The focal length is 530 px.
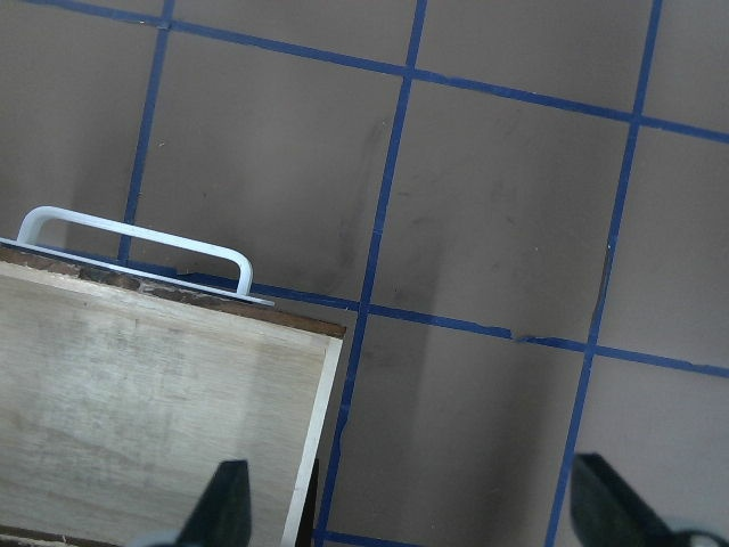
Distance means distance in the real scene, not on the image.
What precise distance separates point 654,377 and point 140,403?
19.57 inches

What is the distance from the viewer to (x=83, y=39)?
1.681ft

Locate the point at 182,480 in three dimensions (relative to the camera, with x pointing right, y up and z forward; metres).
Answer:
(-0.148, -0.165, 0.412)

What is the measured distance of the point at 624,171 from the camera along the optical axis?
21.32 inches

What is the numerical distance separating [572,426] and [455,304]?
178mm

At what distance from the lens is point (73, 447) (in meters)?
0.412

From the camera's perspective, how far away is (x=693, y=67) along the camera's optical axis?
542 mm

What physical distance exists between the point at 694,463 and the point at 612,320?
178mm

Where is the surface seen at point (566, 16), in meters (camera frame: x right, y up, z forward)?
(0.198, 0.258, 0.534)

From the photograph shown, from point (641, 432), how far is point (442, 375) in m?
0.220

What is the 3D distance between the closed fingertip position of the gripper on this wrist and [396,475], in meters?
0.411

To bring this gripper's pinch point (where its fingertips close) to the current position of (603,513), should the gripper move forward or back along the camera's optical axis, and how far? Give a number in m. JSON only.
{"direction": "back", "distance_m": 0.035}

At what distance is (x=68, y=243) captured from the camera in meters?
0.521

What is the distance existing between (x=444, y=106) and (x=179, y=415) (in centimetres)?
37.7

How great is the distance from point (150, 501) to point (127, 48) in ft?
1.370

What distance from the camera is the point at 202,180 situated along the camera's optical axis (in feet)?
1.717

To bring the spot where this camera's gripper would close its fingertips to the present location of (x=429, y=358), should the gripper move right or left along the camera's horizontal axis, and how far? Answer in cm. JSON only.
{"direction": "right", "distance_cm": 4.9}

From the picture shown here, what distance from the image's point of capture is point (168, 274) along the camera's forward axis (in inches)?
20.73

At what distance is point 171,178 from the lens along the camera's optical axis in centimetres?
52.2

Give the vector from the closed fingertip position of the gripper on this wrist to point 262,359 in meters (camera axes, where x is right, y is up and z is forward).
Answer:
(-0.097, -0.011, 0.257)

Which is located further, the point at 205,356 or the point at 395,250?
the point at 395,250

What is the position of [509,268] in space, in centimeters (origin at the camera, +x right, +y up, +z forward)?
(14.2, 0.2, 53.9)

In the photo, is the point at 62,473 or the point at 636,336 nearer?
the point at 62,473

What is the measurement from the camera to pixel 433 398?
21.26 inches

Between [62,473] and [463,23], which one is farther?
[463,23]
